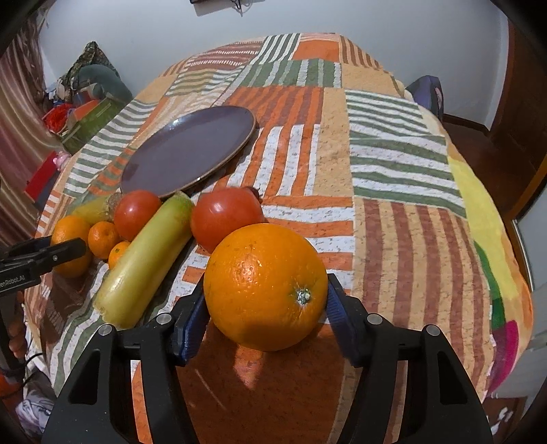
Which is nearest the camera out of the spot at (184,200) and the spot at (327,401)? the spot at (327,401)
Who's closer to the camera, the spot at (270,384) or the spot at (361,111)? the spot at (270,384)
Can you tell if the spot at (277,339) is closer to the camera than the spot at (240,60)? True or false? true
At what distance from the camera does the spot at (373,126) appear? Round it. 21 centimeters
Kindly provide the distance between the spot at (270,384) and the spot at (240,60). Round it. 62 centimeters
